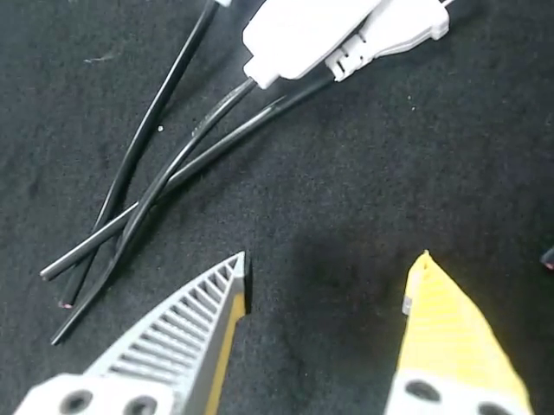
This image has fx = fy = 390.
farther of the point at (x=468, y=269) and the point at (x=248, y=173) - the point at (x=248, y=173)
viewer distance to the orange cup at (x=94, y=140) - not found
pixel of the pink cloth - not in view
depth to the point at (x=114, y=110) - 17.2 centimeters
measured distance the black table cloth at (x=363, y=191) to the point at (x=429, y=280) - 4.0 centimeters
